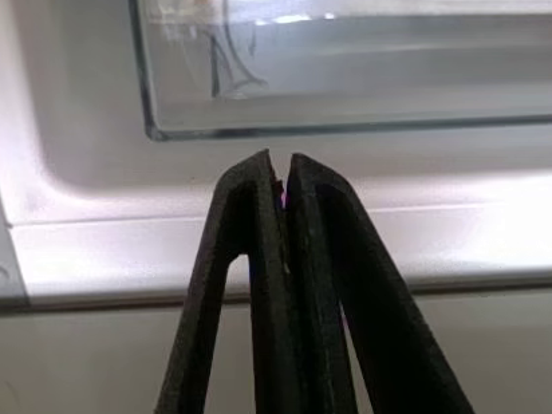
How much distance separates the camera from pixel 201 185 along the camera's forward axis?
0.972 feet

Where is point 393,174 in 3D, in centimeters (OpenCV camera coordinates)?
(3.9, -1.1, 30.0)

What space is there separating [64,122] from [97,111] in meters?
0.011

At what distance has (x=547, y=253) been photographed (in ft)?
1.070

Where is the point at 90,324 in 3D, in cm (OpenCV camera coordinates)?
(-6.8, 4.3, 30.8)

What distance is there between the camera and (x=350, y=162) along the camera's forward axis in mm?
298

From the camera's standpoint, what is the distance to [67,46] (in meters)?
0.260

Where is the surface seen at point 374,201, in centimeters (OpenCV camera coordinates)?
(3.3, -0.2, 30.1)

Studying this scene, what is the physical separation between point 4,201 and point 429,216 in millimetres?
148

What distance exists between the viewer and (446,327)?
0.315 meters

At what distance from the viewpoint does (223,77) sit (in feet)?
0.957

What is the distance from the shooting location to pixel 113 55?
0.269 m

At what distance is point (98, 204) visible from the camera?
0.971ft

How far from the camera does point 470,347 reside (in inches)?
12.20

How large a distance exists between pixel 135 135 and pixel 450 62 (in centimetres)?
11.6
